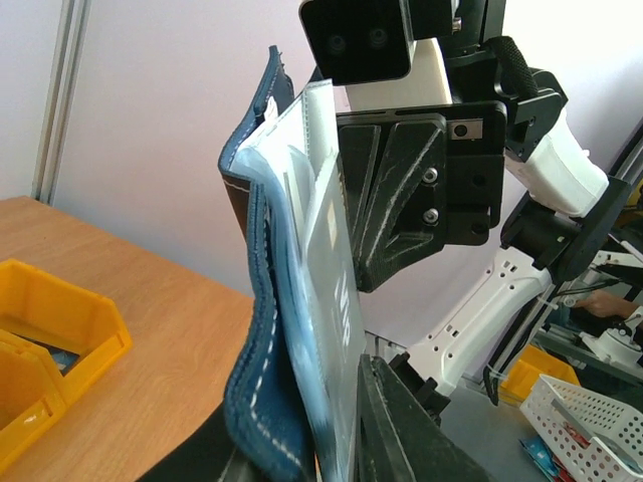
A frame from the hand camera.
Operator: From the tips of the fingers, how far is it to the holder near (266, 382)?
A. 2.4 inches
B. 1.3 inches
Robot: B. 1.3 inches
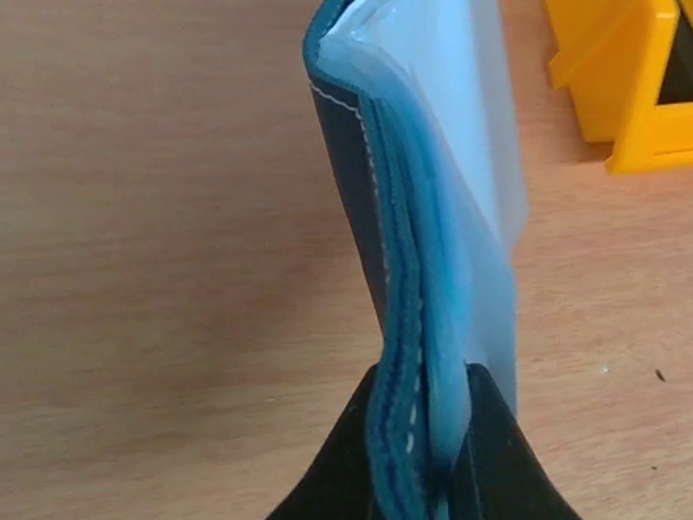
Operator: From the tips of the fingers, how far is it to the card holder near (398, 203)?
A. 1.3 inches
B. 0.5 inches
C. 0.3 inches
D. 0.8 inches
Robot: A. 1.3 inches
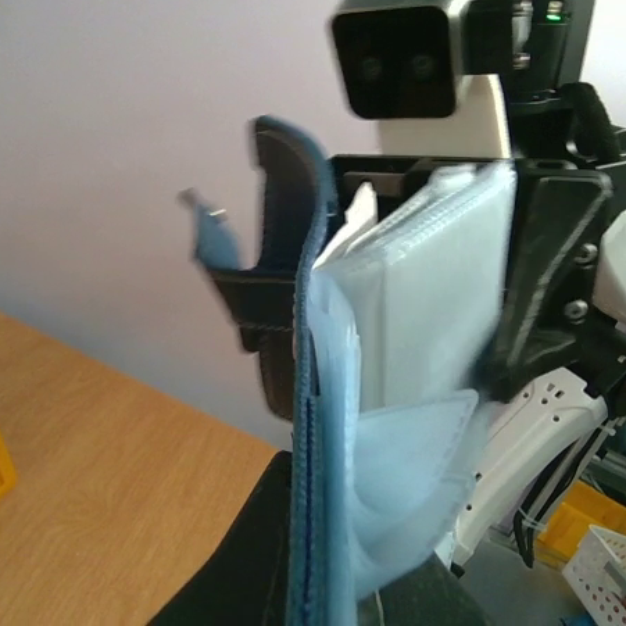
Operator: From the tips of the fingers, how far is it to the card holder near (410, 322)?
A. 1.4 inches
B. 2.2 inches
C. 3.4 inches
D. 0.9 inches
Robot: A. 1.4 inches
